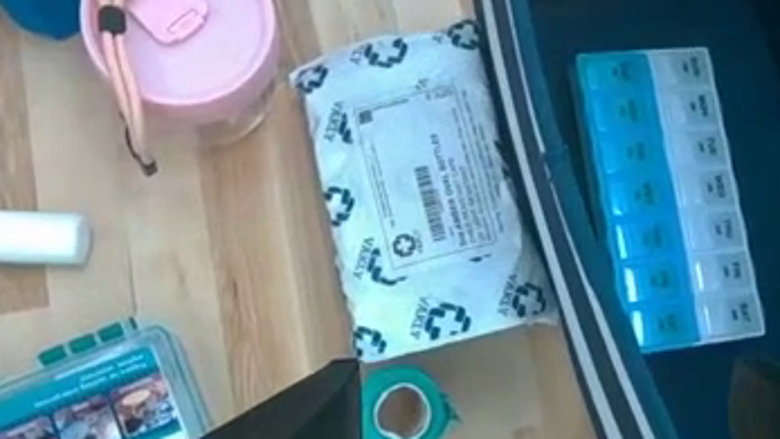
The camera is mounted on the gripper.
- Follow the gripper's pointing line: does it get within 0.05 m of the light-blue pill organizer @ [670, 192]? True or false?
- False.
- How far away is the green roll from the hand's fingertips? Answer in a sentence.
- The distance separating the green roll from the fingertips is 0.286 m.
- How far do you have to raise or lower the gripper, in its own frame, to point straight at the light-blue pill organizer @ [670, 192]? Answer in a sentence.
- The up/down offset of the light-blue pill organizer @ [670, 192] from the tool axis, in the gripper's own frame, is 0.060 m down.
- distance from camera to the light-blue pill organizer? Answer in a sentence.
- The range from the camera to the light-blue pill organizer is 0.444 m.
